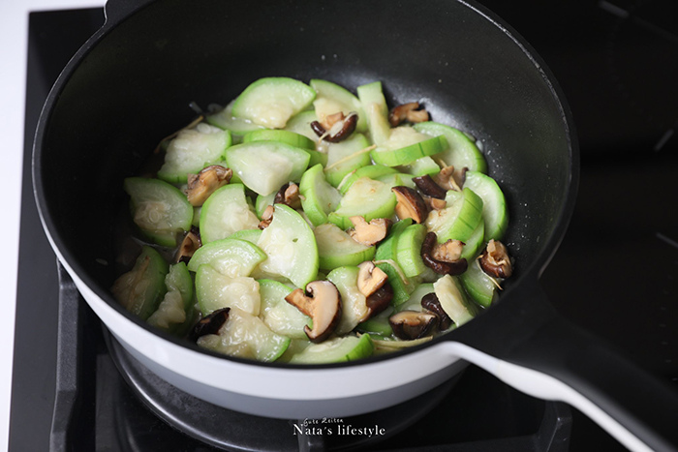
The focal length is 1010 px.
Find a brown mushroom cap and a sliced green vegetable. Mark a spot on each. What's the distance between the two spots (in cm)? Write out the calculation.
Brown mushroom cap: pixel (318, 308), depth ≈ 51.6 cm
Sliced green vegetable: pixel (246, 338), depth ≈ 51.4 cm
Offset across the image ≈ 4.0 cm
Depth offset = 51.6 − 51.4 = 0.2 cm
Straight-line distance = √(offset across the image² + depth offset²) = √(4.0² + 0.2²) = 4.0 cm
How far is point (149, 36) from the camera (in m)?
0.596
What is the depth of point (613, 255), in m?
0.631
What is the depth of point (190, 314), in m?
0.539
